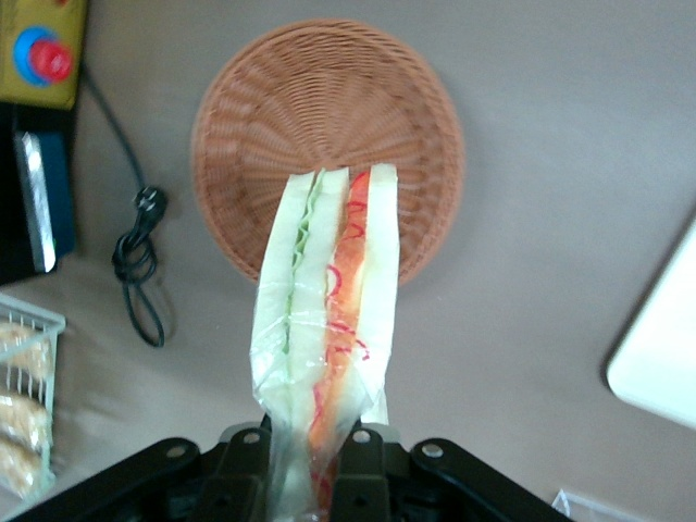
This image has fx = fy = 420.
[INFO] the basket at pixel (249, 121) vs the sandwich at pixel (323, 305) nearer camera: The sandwich.
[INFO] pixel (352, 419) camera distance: 12.7 cm.
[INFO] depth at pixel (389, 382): 54.9 cm.
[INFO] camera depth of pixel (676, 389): 47.7 cm.
